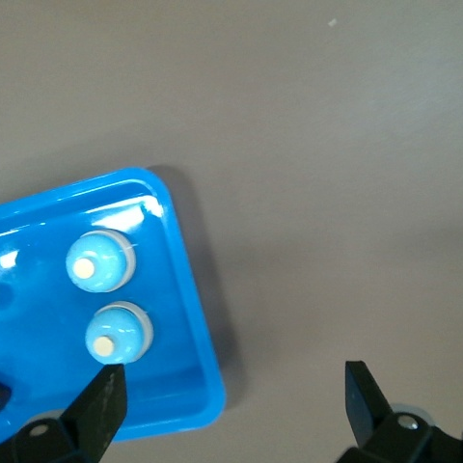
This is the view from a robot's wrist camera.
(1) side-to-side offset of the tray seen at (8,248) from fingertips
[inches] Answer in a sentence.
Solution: Measured sideways from the fingers, the position of the tray seen at (8,248) is 10.2 in left.
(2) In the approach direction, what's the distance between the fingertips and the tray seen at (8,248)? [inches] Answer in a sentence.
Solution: In the pointing direction, the distance still to close between the jaws and the tray seen at (8,248) is 9.5 in.
